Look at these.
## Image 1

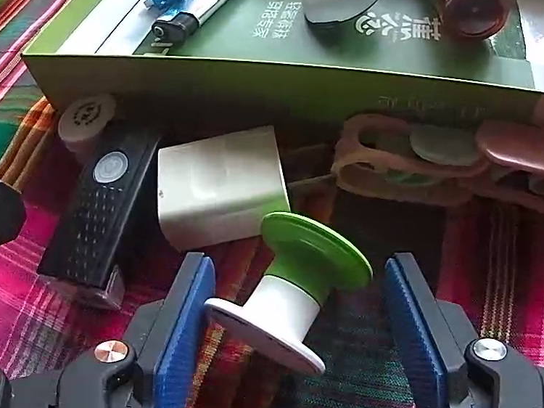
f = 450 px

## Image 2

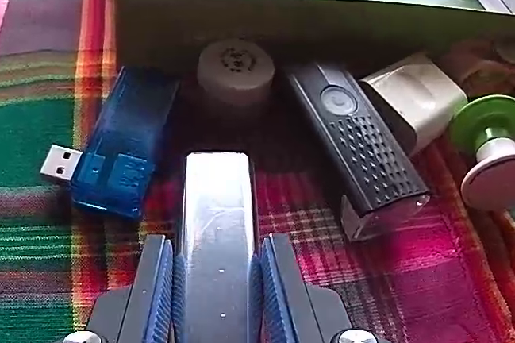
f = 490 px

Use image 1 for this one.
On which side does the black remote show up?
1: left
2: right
1

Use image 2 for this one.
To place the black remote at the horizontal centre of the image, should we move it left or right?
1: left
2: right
1

